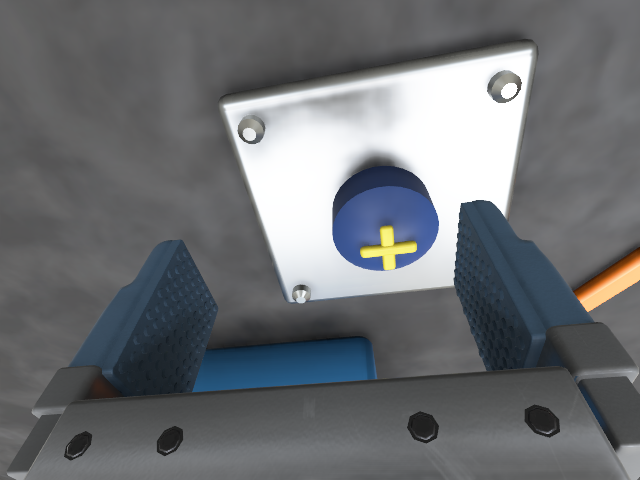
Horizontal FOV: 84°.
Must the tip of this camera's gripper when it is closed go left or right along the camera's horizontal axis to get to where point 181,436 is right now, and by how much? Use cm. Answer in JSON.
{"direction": "left", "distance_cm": 2.6}

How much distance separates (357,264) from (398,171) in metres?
0.051

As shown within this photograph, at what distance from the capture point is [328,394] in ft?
0.208

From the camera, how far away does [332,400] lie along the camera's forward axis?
0.062 meters

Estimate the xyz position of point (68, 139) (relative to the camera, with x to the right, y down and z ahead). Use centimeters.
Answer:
(-13.0, -5.2, 18.3)

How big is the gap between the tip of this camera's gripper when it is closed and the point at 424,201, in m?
0.061

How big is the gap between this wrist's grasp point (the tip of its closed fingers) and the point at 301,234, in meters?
0.073

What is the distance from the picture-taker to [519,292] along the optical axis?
0.082 m

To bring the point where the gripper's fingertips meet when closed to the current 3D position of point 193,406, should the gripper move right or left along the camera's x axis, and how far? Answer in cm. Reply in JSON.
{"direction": "left", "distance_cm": 2.5}

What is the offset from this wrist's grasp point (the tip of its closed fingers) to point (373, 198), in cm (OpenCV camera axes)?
(2.3, -2.7, 2.8)

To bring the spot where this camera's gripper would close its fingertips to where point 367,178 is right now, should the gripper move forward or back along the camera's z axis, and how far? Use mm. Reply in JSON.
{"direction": "forward", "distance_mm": 37}

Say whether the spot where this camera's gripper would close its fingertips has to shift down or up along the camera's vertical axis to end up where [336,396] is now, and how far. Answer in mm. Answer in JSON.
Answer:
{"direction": "down", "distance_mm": 20}

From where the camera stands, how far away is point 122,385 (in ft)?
0.291

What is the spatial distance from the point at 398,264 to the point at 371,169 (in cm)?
4.9

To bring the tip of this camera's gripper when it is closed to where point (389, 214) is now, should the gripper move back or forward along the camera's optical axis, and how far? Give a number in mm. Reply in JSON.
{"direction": "forward", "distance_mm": 28}

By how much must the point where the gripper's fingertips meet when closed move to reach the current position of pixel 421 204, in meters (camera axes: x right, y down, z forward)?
(0.045, -0.024, 0.030)

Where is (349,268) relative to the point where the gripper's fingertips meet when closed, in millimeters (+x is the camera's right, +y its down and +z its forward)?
(17, 9, 87)

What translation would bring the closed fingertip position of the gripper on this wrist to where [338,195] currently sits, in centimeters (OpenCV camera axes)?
(0.8, -3.1, 4.9)

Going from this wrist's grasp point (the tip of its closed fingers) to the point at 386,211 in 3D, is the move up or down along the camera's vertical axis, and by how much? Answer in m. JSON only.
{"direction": "up", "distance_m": 0.021}

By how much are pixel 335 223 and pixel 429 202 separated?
45 millimetres
